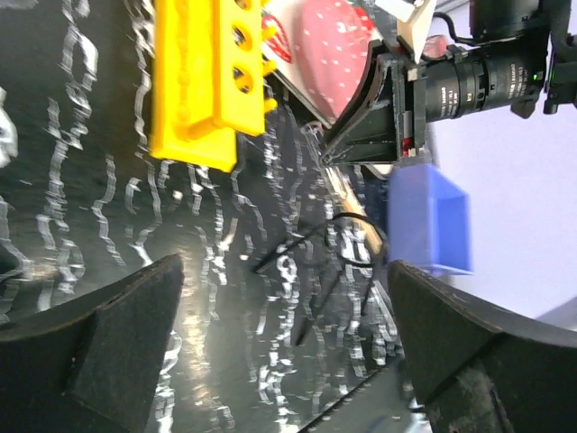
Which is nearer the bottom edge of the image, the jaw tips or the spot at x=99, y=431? the spot at x=99, y=431
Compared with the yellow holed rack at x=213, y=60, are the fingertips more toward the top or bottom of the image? bottom
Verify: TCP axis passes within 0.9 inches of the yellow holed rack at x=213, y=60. no
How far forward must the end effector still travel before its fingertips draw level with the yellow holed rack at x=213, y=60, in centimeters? 15.4 centimeters
